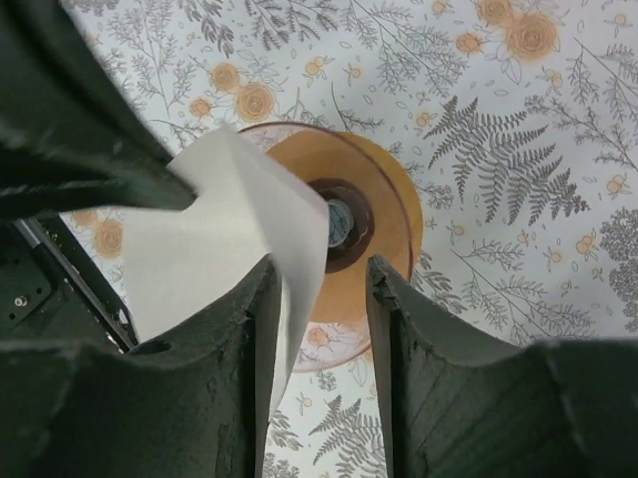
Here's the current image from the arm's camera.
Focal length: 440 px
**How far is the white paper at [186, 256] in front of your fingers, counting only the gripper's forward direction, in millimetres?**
15 millimetres

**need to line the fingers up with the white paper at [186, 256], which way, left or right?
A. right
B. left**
B

